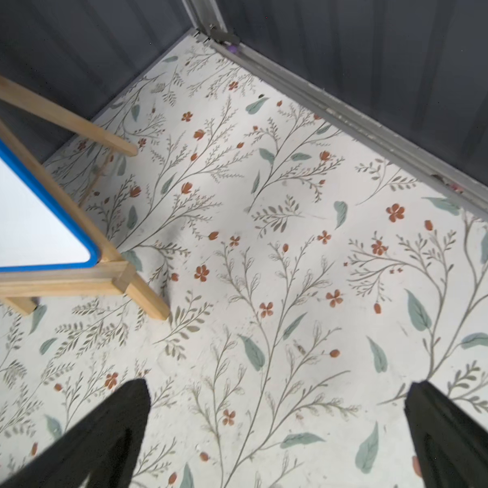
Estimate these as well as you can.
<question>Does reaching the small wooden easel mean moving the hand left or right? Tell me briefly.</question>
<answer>Left!</answer>
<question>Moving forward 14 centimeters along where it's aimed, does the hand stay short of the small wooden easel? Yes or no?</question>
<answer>No</answer>
